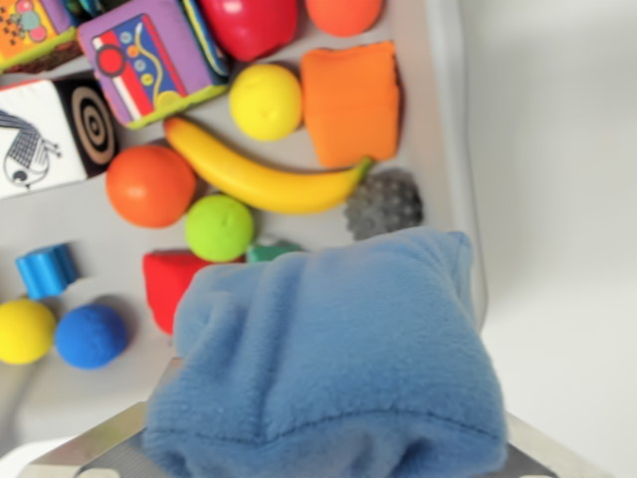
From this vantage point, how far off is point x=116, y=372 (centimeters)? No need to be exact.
About 53 centimeters
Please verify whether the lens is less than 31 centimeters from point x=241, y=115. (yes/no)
No
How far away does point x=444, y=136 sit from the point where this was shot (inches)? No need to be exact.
About 14 inches
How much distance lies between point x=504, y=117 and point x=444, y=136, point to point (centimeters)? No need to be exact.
About 15 centimeters
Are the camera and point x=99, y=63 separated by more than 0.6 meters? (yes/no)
No
